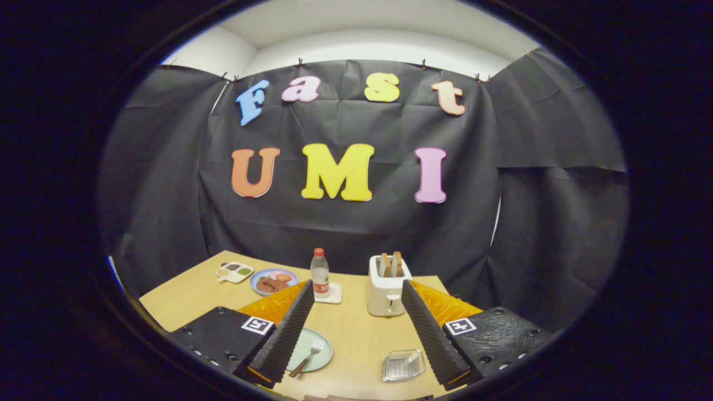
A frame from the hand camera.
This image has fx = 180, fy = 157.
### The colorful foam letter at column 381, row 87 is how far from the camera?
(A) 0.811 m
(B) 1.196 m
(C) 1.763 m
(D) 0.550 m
(A)

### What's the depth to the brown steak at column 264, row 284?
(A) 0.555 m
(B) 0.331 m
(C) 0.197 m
(A)

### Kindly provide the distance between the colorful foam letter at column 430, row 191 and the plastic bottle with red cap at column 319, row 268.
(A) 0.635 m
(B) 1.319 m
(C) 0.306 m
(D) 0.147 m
(A)

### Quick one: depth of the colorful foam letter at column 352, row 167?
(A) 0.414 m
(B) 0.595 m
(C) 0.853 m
(C)

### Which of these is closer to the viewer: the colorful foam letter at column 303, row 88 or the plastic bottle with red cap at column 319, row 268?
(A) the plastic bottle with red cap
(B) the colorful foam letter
(A)

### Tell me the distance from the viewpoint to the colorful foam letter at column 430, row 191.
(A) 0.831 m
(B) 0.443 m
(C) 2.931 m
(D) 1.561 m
(A)

